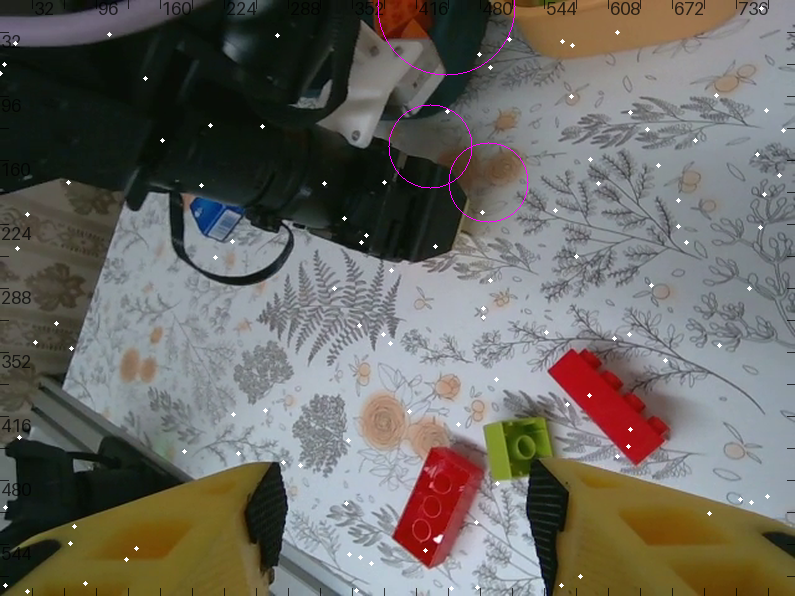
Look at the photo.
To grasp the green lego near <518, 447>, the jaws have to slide right.
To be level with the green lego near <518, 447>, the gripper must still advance 15 centimetres.
